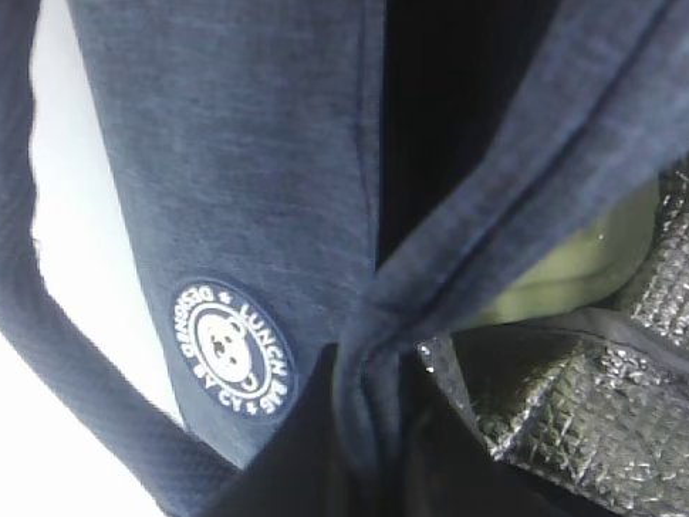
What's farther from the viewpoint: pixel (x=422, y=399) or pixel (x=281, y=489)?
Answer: pixel (x=422, y=399)
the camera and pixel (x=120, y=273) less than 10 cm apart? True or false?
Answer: False.
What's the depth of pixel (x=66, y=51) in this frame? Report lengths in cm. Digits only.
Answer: 19.5
